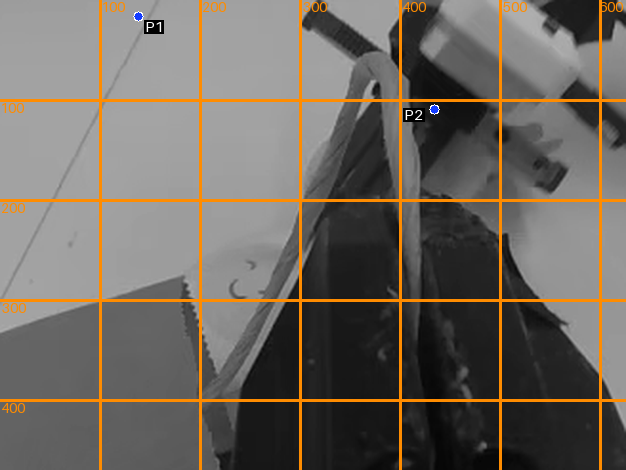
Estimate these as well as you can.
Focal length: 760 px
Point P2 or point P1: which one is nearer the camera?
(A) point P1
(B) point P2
(B) point P2
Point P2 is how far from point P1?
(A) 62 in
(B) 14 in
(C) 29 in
(B) 14 in
